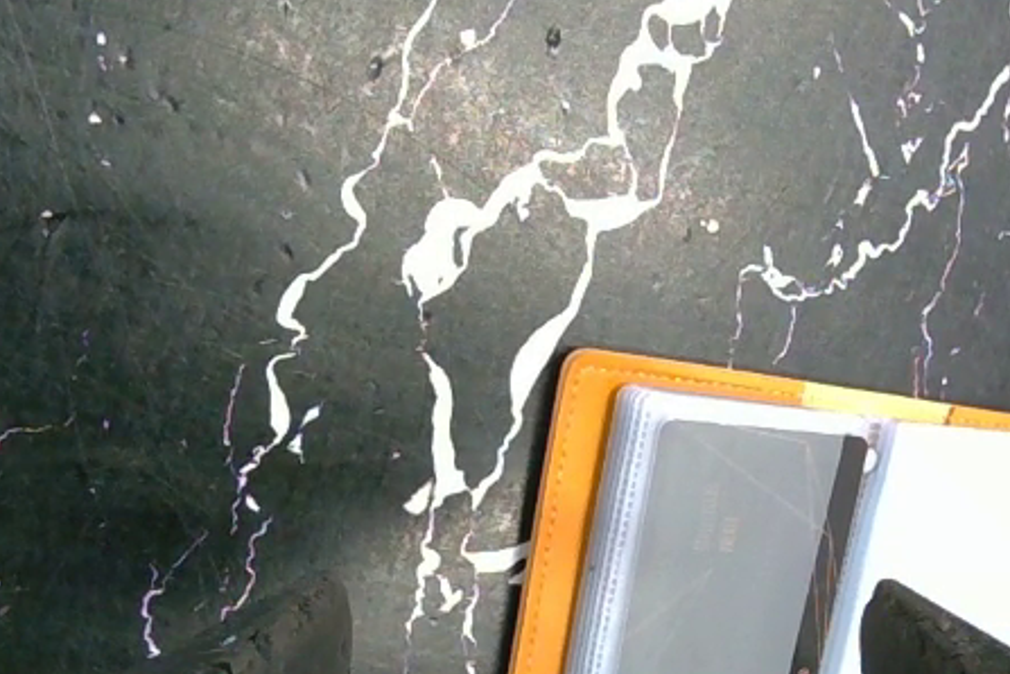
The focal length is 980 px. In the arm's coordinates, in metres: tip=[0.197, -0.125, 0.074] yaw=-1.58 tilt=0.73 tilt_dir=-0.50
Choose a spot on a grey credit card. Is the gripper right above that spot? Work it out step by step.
Grey credit card: pixel (751, 485)
Spot straight below the gripper: (491, 500)
Offset right in the image ≈ 0.054 m
Offset up in the image ≈ 0.001 m
Image right, in the arm's axes = (cos(yaw), sin(yaw)) = (cos(-1.58), sin(-1.58)) = (-0.009, -1.000)
Image up, in the arm's axes = (-sin(yaw), cos(yaw)) = (1.000, -0.009)
Move = offset right × image right + offset up × image up = 0.054 × (-0.009, -1.000) + 0.001 × (1.000, -0.009) = (0.001, -0.054) m
Goal = tip + move = (0.197, -0.125) + (0.001, -0.054) = (0.198, -0.179) m
Distance to move = √(0.001² + (-0.054)²) = 0.054 m
Lined up (within 0.02 m)? 0.054 ≥ 0.02, so no
